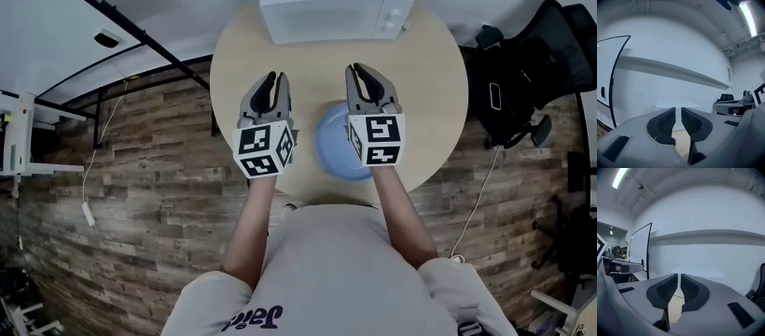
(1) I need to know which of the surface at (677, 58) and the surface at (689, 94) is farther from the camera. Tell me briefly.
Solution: Probably the surface at (689, 94).
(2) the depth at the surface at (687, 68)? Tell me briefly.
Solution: Maybe 73.1 centimetres.
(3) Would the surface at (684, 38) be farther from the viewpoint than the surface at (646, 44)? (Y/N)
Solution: Y.
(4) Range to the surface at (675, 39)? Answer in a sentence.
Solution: I'd say 67.7 centimetres.
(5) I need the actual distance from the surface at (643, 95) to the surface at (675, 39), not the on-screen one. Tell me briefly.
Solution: Roughly 105.1 centimetres in a straight line.
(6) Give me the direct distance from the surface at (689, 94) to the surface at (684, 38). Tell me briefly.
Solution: Best guess: 109.1 centimetres.
